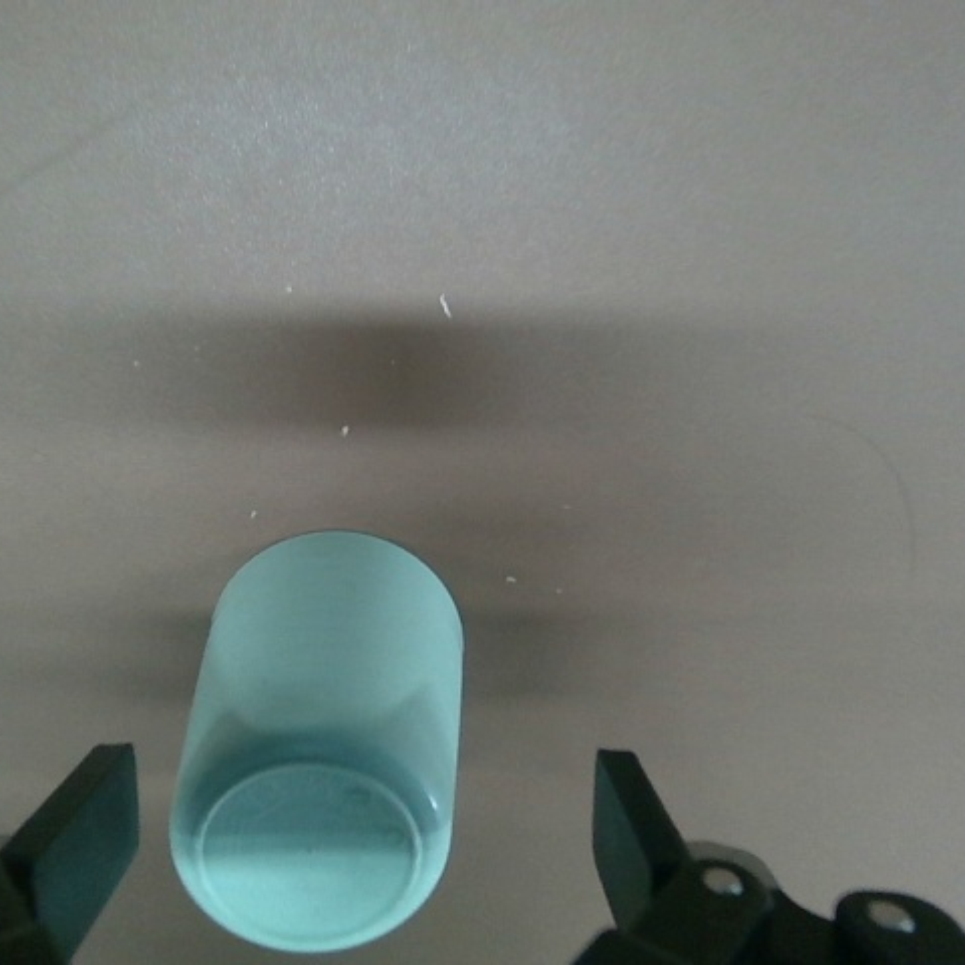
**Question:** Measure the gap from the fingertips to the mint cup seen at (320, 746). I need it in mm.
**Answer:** 23mm

